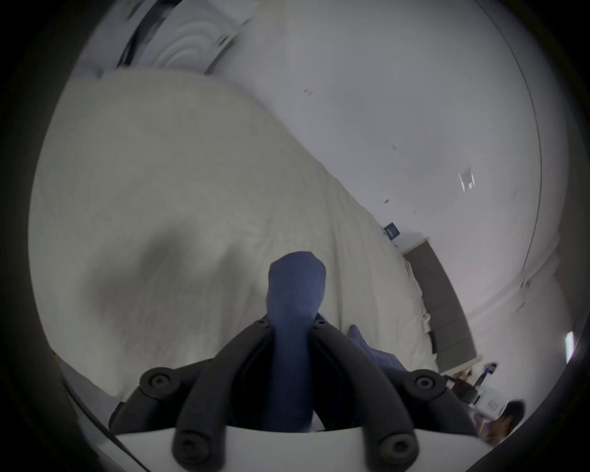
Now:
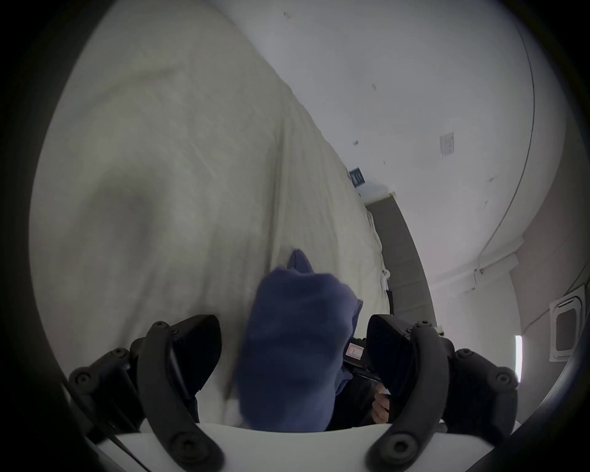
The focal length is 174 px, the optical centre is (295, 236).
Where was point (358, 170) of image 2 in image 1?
[392, 224]
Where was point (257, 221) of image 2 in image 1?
[328, 316]
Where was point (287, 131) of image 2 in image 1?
[333, 239]
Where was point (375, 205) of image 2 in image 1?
[412, 253]
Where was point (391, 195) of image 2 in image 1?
[425, 240]
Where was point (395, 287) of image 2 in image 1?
[437, 327]
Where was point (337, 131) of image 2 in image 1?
[368, 196]
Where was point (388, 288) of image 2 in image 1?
[430, 329]
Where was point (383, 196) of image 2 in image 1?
[418, 242]
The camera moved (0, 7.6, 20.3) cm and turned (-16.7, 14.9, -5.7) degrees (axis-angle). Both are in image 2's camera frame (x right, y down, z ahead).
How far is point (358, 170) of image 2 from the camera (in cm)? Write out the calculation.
Same point in image 1: (392, 224)
Lens distortion: too large to triangulate
Depth by eye ~ 128.5 cm
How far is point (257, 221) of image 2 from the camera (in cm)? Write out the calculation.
Same point in image 1: (328, 316)
Lens distortion: too large to triangulate
Depth by eye ~ 15.9 cm
